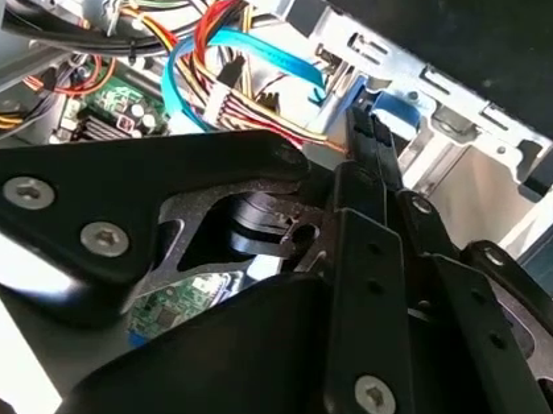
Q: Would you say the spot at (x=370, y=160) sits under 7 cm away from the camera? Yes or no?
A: no
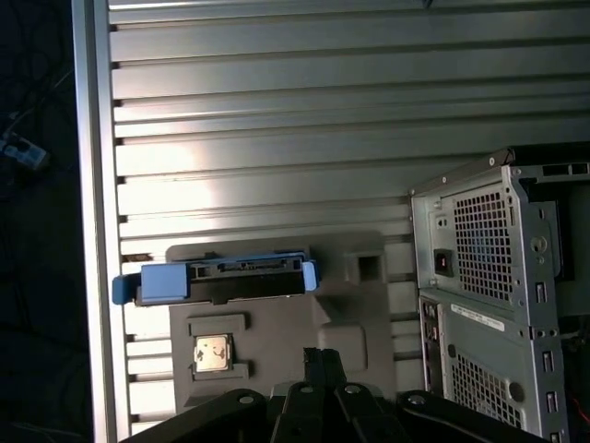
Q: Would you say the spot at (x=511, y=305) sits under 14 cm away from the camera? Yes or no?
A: no
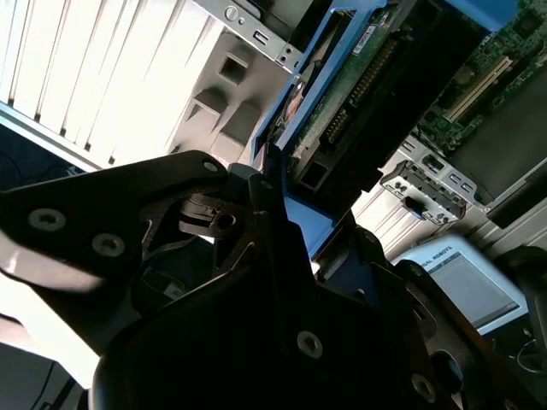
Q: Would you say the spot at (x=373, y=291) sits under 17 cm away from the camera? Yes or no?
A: yes
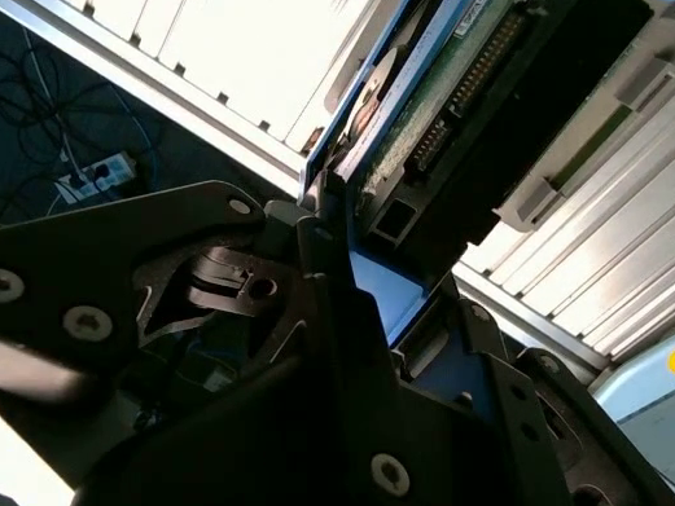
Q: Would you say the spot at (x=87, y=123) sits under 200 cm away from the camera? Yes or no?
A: yes
